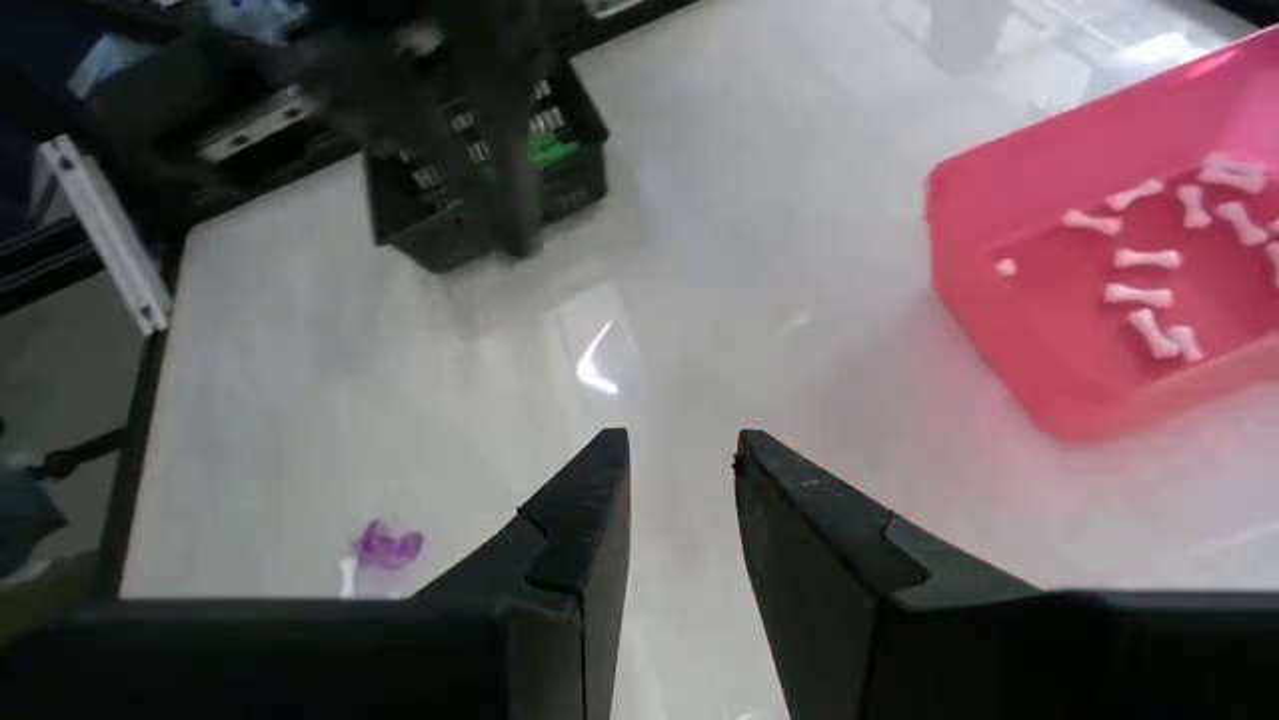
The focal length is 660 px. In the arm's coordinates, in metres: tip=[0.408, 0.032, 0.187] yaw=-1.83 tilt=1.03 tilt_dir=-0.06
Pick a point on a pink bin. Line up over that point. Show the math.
Pink bin: pixel (1120, 261)
Going straight down, the gripper lands at: (809, 677)
Gap right in the image ≈ 0.170 m
Gap up in the image ≈ 0.168 m
Image right, in the arm's axes = (cos(yaw), sin(yaw)) = (cos(-1.83), sin(-1.83)) = (-0.256, -0.967)
Image up, in the arm's axes = (-sin(yaw), cos(yaw)) = (0.967, -0.256)
Move = gap right × image right + gap up × image up = 0.170 × (-0.256, -0.967) + 0.168 × (0.967, -0.256) = (0.119, -0.207) m
Goal = tip + move = (0.408, 0.032) + (0.119, -0.207) = (0.527, -0.175) m
Distance to move = √(0.119² + (-0.207)²) = 0.239 m
Lined up already (within 0.02 m)? 0.239 ≥ 0.02, so no
